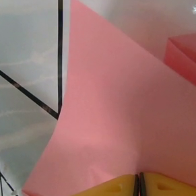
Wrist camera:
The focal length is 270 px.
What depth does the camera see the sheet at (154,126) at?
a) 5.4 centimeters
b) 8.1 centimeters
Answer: b
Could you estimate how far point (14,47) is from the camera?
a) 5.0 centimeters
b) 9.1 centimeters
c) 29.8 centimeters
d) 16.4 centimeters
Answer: d
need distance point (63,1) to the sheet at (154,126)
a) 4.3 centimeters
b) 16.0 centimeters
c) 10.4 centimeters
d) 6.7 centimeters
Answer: d
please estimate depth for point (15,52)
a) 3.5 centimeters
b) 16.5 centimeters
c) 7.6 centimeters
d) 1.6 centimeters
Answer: b
